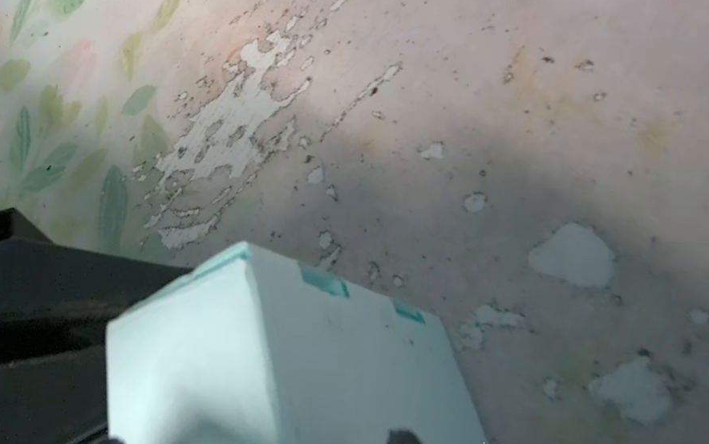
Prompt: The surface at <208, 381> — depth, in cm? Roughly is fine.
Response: Estimated at 10 cm.

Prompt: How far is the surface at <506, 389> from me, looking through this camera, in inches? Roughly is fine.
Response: Estimated at 7 in.

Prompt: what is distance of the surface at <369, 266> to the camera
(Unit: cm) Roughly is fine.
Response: Roughly 21 cm.

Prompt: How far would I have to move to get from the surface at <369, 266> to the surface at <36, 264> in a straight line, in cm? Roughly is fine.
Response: Straight line: 12 cm.

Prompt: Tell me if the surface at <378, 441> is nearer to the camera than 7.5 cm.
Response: no

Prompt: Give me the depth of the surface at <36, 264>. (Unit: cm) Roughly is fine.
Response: Depth: 12 cm.

